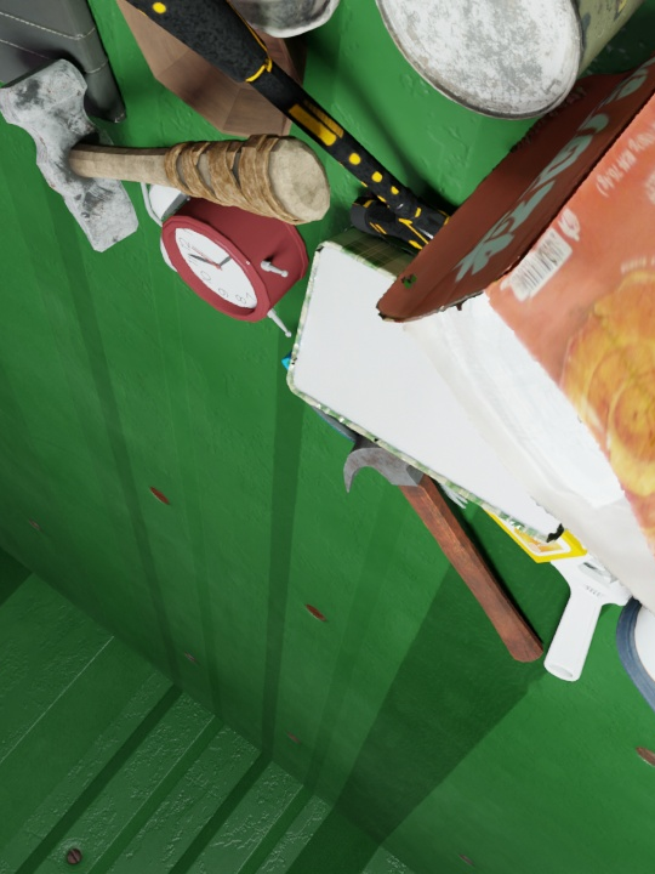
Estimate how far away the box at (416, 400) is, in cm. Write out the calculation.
Opposite edges: (362, 235), (537, 539)
Actual span parallel to the image plane ≈ 20.8 cm
Span in the image = sqrt((537 - 362)^2 + (539 - 235)^2) = 351 px
Focal length ≈ 1110 px
Distance = focal length * actual span / span in the image = 1110 * 20.8 / 351 = 65.8 cm
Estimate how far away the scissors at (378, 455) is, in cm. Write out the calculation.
Opposite edges: (313, 409), (468, 503)
Actual span parallel to the image plane ≈ 14.0 cm
Span in the image = sqrt((468 - 313)^2 + (503 - 409)^2) = 181 px
Distance = focal length * actual span / span in the image = 1110 * 14.0 / 181 = 85.9 cm
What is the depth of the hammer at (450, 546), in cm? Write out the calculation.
Opposite edges: (347, 456), (543, 652)
Actual span parallel to the image plane ≈ 22.4 cm
Span in the image = sqrt((543 - 347)^2 + (652 - 456)^2) = 277 px
Distance = focal length * actual span / span in the image = 1110 * 22.4 / 277 = 89.8 cm
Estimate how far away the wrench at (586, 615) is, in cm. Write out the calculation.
Opposite edges: (577, 558), (577, 680)
Actual span parallel to the image plane ≈ 9.7 cm
Span in the image = 680 - 558 = 122 px
Distance = focal length * actual span / span in the image = 1110 * 9.7 / 122 = 88.3 cm
